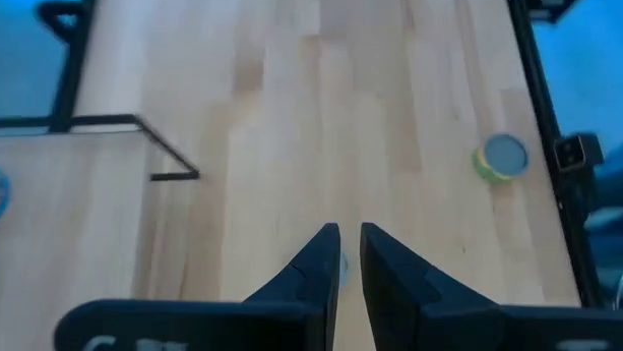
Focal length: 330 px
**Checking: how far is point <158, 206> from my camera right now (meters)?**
0.466 m

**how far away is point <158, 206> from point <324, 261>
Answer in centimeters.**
44.9 cm

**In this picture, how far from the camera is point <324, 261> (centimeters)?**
7.5 cm

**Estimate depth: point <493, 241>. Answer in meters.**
0.443 m

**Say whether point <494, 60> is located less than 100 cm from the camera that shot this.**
yes

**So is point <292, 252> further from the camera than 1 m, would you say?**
no

